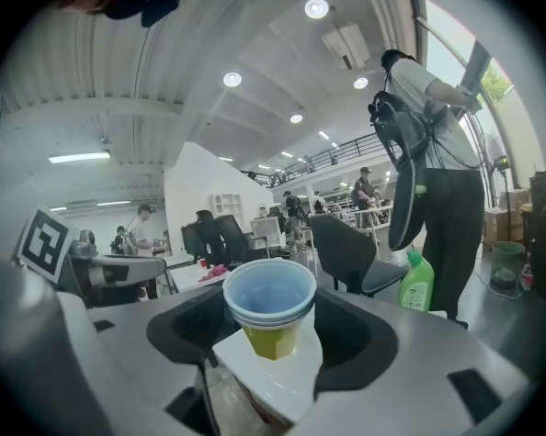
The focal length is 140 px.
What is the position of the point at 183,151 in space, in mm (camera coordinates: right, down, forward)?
(-2401, -1794, 3172)

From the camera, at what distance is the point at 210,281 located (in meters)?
0.911

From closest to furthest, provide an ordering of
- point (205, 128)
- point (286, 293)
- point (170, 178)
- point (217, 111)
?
point (286, 293) < point (170, 178) < point (217, 111) < point (205, 128)

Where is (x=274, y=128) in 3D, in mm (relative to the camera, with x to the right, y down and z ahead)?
(75, -4545, 6342)

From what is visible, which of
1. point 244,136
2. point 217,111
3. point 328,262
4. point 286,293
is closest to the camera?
point 286,293

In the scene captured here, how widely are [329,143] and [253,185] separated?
409.5 centimetres

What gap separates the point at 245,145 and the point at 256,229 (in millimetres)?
6615

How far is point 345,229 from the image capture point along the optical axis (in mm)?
547

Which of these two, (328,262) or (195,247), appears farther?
(195,247)

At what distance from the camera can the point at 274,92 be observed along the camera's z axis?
4285mm

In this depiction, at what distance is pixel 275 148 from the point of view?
24.204 ft

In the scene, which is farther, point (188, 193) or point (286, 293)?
point (188, 193)

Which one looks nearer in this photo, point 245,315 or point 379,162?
point 245,315

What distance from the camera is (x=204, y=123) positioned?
5.131 meters

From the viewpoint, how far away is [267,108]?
5109 mm

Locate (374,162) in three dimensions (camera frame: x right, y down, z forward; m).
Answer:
(3.648, -2.033, 4.191)

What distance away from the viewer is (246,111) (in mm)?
5113

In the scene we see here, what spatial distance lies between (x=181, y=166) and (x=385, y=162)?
6404 millimetres

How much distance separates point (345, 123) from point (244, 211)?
5396mm

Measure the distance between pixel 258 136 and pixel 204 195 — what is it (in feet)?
16.810

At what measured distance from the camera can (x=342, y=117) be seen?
474.1 centimetres

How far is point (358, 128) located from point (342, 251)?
6147 millimetres

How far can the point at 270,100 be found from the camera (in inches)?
184.53
